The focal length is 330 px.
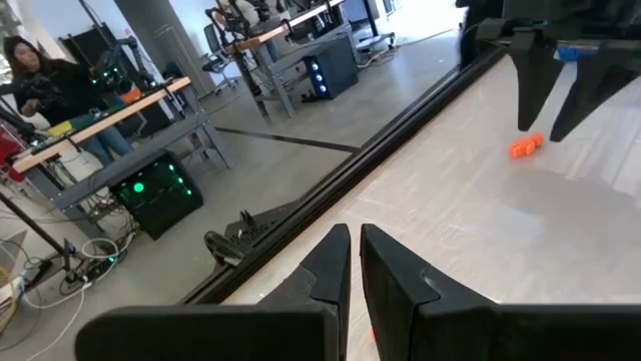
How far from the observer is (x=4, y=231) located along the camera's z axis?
2732 mm

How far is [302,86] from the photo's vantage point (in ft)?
13.188

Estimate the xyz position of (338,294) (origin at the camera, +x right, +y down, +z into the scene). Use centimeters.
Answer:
(0.3, 2.1, 6.2)

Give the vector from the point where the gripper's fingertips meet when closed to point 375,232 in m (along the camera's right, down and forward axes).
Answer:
(0.006, -0.004, -0.011)

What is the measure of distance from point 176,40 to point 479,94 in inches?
168.10

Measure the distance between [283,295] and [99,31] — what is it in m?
3.628

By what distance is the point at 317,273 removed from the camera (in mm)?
71

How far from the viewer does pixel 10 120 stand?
2164 mm

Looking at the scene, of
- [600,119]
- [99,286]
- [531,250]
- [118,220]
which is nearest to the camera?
[531,250]

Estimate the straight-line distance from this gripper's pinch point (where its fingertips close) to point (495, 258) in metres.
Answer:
0.200

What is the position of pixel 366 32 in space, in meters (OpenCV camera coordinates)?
(0.543, -1.910, 4.095)

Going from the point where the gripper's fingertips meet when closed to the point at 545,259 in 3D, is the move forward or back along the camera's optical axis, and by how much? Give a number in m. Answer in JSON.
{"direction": "forward", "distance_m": 0.130}

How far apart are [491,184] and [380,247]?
0.290 m

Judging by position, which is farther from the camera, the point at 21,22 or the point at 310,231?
the point at 21,22

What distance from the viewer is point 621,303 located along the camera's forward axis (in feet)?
0.641

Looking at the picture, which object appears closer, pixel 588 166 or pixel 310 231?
pixel 588 166

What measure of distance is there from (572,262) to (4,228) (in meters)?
3.836

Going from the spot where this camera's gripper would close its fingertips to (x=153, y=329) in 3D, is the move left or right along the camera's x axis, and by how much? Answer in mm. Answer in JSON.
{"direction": "left", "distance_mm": 29}

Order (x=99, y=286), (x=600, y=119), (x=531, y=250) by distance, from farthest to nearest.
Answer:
(x=99, y=286) > (x=600, y=119) > (x=531, y=250)

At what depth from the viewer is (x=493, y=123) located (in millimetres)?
422

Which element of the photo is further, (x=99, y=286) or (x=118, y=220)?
(x=118, y=220)

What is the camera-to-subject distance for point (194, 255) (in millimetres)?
1958

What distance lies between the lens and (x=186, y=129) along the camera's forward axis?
2.344 metres

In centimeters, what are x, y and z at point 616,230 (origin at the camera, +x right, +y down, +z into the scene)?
(21.5, 3.4, 23.5)

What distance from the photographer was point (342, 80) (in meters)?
3.438

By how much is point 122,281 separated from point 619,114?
8.061 feet

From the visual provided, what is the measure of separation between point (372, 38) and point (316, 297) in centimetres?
443.9
